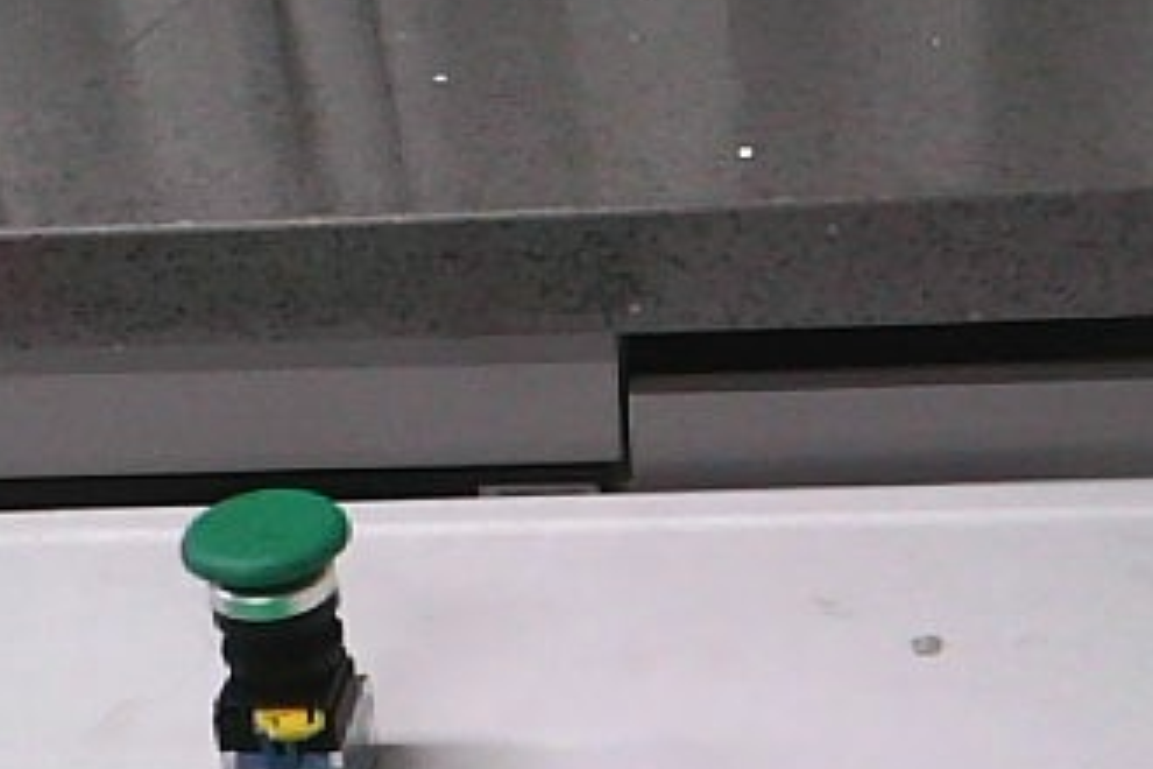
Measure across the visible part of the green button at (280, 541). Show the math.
Real size ≈ 3.7 cm
Edge pixels: (183, 541), (347, 541)
Size in pixels = 347 − 183 = 164 px
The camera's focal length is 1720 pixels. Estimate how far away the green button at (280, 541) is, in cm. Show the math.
Distance = focal length × real size / size in pixels = 1720 × 3.7 / 164 = 38.8 cm
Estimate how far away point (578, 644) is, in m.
0.479
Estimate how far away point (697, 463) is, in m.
0.557
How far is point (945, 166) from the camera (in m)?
0.517
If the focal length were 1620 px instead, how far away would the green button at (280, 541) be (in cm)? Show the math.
Distance = focal length × real size / size in pixels = 1620 × 3.7 / 164 = 36.5 cm
